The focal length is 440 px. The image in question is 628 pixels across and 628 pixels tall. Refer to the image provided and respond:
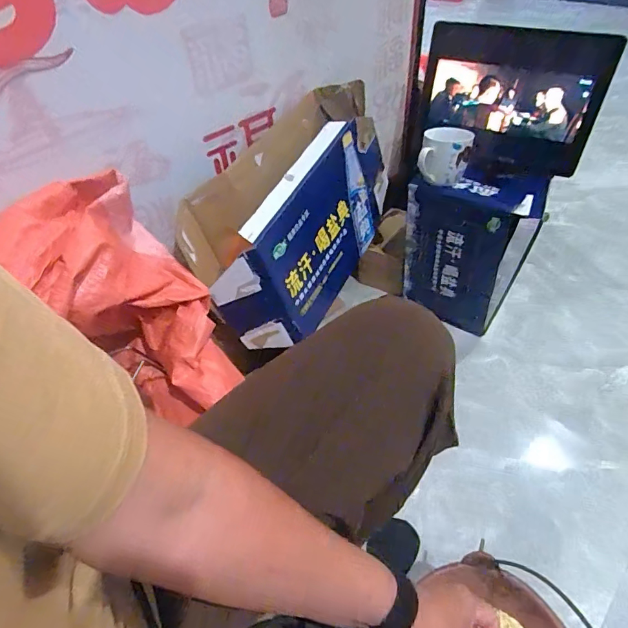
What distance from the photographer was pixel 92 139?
1.876 ft

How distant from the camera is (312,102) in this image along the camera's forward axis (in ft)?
2.553

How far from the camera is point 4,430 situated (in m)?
0.156

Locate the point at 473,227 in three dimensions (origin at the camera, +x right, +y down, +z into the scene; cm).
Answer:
(29.2, -15.9, 80.0)

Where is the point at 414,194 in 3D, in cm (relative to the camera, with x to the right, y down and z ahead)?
(19.0, -22.7, 82.8)

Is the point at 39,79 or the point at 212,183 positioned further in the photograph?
the point at 212,183

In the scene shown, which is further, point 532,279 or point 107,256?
point 532,279

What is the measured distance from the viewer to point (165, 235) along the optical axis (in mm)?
690

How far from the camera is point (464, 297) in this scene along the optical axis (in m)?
0.908

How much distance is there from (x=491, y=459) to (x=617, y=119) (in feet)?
5.477

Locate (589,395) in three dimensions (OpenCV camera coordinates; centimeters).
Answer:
(54.4, 16.0, 86.3)

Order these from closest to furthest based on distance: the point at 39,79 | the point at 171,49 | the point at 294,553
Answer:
1. the point at 294,553
2. the point at 39,79
3. the point at 171,49

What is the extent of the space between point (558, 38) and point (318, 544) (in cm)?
87.9

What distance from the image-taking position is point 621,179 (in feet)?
4.702

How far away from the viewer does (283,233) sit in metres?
0.662

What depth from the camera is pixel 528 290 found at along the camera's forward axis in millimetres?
1049

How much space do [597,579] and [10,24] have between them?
1.029 meters

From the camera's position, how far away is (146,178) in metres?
0.630

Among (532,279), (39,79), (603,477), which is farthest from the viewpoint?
(532,279)

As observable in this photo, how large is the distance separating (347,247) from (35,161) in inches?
19.82

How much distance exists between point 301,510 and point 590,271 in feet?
3.766

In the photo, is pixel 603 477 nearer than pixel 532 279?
Yes

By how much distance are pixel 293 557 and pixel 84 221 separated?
1.390 feet
